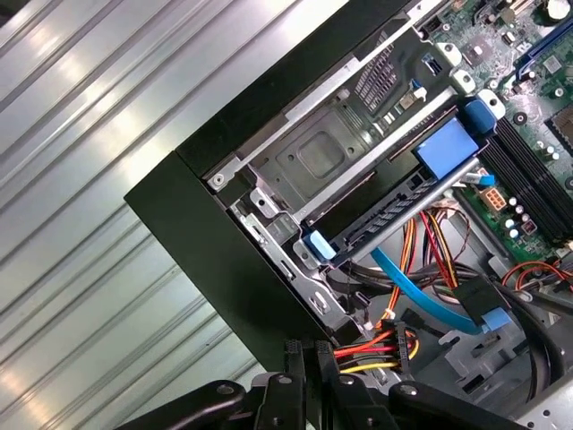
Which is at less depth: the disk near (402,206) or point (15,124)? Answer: disk near (402,206)
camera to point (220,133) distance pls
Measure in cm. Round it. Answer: 17
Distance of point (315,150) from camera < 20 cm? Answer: No.
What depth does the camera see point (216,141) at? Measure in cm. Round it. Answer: 17
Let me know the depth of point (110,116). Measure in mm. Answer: 349
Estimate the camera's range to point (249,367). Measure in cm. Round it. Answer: 35
